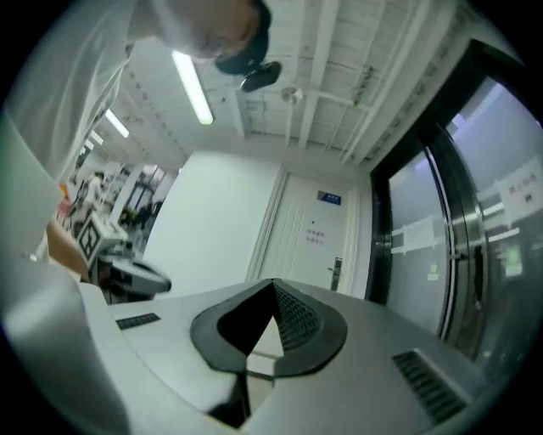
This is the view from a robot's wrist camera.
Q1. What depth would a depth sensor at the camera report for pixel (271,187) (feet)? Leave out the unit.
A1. 4.5

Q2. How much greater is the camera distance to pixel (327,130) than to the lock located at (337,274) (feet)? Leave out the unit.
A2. 0.7

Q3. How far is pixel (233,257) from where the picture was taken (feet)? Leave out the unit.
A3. 3.9

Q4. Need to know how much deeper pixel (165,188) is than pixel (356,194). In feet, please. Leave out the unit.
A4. 3.8

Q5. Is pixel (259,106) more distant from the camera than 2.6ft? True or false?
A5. True.

